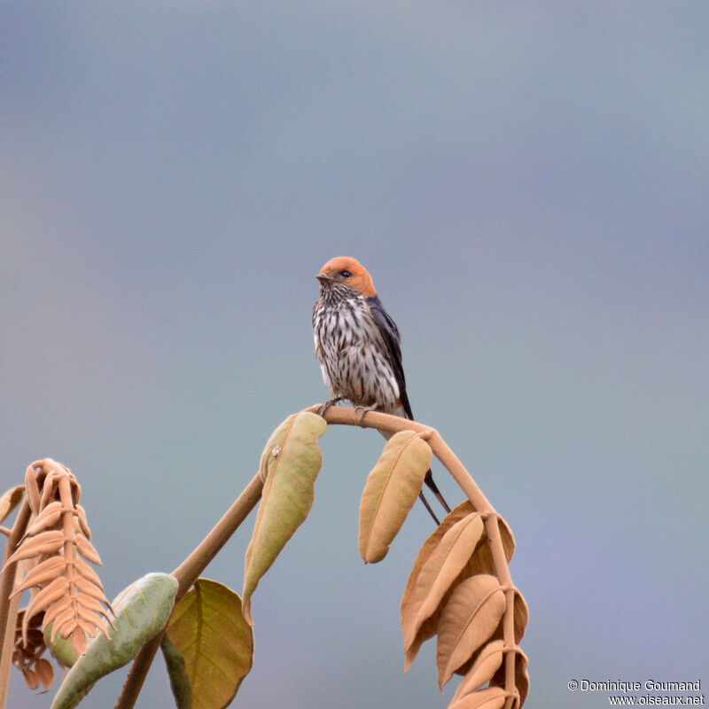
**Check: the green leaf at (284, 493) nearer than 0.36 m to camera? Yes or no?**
No.

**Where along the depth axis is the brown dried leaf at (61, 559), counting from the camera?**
Estimated at 0.789 m.

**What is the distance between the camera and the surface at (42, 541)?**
The surface at (42, 541) sits about 0.792 m away.

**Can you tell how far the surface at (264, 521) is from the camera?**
Estimated at 0.826 m.

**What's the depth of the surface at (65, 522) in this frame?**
About 0.804 m.

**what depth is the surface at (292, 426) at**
The surface at (292, 426) sits about 0.858 m away.

